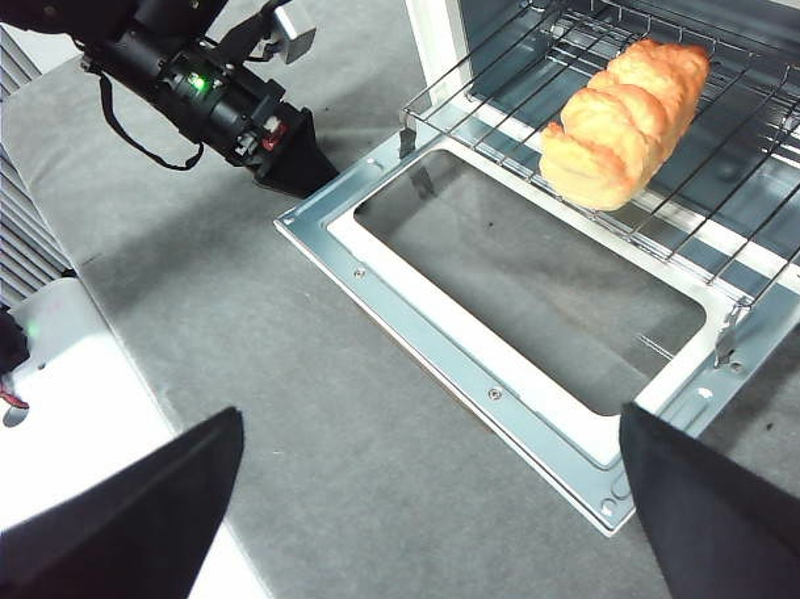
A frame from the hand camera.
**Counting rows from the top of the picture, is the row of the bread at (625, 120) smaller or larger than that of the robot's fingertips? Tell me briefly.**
The row number is smaller for the bread at (625, 120).

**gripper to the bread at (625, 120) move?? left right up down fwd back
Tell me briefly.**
Approximately 9.6 centimetres right, 4.1 centimetres up and 19.8 centimetres forward.

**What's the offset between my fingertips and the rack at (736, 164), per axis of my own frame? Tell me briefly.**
Approximately 20.3 centimetres right, 0.1 centimetres up and 29.4 centimetres forward.

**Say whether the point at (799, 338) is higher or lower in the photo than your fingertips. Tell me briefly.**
In the photo, the point at (799, 338) appears higher than the fingertips.

